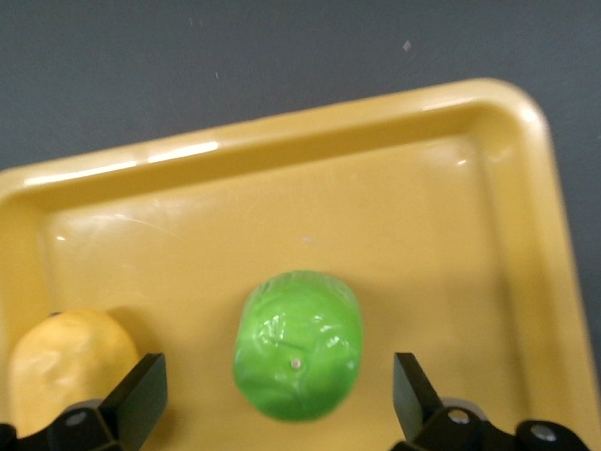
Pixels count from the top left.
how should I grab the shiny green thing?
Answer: Grip gently around its sides, since it looks smooth and may slip.
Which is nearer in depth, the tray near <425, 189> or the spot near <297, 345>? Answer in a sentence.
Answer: Between the tray near <425, 189> and the spot near <297, 345>, the lens is nearest to the spot near <297, 345>.
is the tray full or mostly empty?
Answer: The tray is mostly empty, with just a couple of items in it.
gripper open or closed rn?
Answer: Open, jaws apart.
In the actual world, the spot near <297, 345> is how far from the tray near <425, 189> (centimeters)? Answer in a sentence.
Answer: The spot near <297, 345> and the tray near <425, 189> sit about 13.1 cm from each other.
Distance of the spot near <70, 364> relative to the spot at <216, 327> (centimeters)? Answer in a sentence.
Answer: The actual distance between the spot at <216, 327> and the spot near <70, 364> is close to 8.1 cm.
